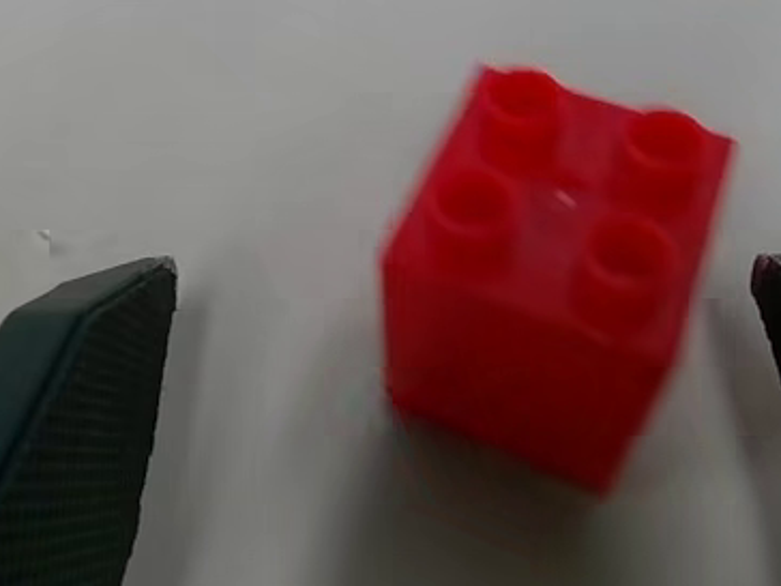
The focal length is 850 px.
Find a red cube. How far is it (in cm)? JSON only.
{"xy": [558, 267], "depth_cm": 8.4}
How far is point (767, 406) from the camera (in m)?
0.10
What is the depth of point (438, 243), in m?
0.08
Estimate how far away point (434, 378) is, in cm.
9.6
